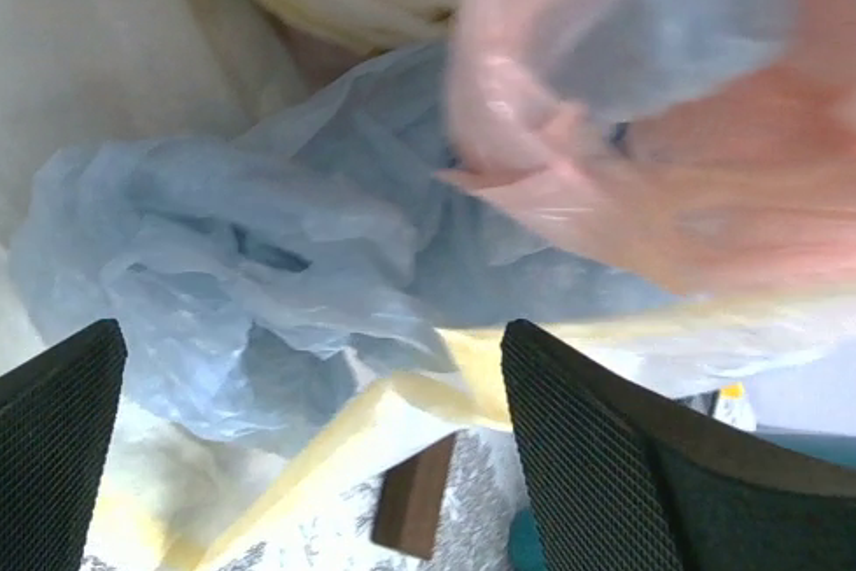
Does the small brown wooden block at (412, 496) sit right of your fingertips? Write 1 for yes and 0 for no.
1
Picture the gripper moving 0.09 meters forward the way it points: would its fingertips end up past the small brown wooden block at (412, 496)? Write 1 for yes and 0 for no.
1
